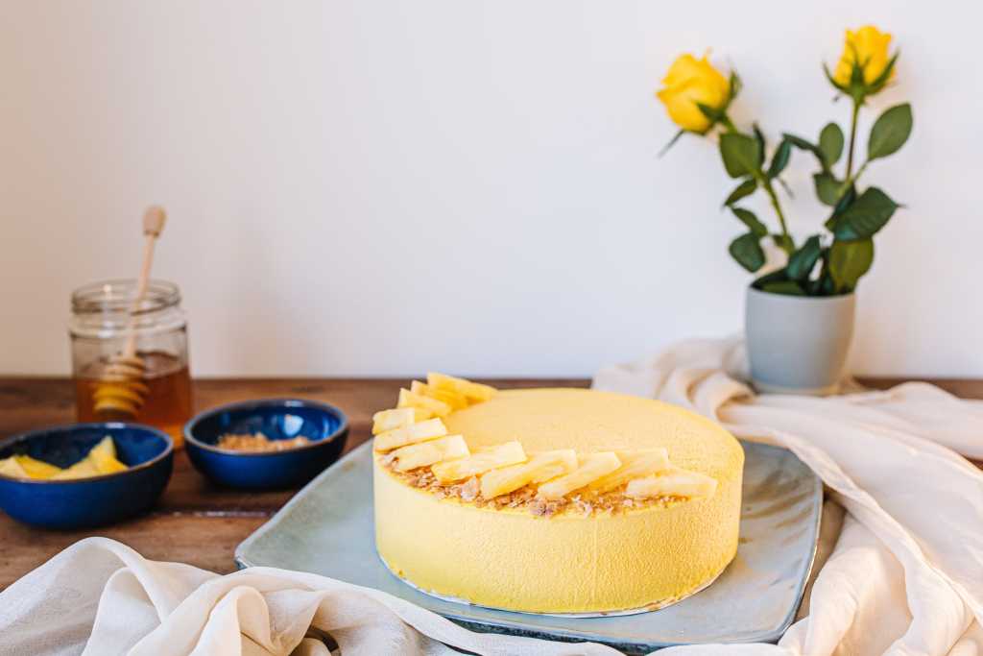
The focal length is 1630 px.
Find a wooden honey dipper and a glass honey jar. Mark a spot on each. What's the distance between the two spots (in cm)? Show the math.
Wooden honey dipper: pixel (128, 363), depth: about 116.1 cm
Glass honey jar: pixel (131, 355), depth: about 116.8 cm
Gap across the image: about 0.6 cm
Depth gap = 116.8 - 116.1 = 0.7 cm
Distance = sqrt(gap across the image^2 + depth gap^2) = sqrt(0.6^2 + 0.7^2) = 0.9 cm
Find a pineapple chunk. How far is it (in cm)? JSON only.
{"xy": [528, 473], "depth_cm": 92.4}
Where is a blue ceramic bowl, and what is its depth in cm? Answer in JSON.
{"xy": [274, 427], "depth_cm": 116.0}
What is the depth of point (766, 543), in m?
1.002
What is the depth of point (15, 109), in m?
1.314
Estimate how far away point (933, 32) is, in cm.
124.6
